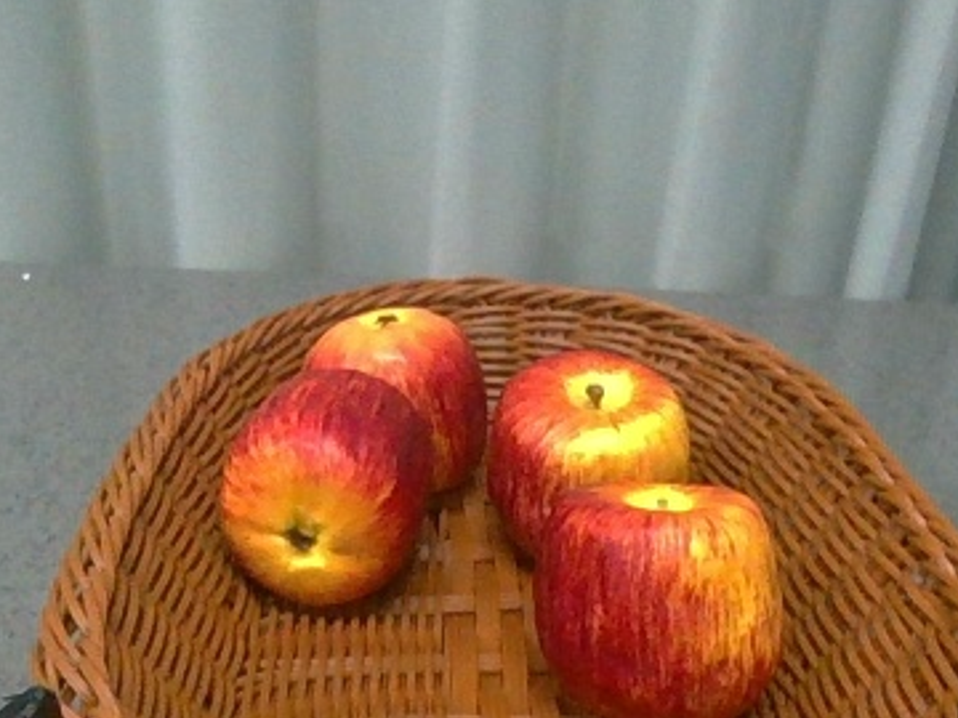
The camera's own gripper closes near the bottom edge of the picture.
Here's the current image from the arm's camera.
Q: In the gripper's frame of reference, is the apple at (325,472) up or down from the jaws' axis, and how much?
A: Down by 84 millimeters.
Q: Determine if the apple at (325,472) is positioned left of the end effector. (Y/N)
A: Y.
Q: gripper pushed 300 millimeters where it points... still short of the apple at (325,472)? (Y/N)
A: N.
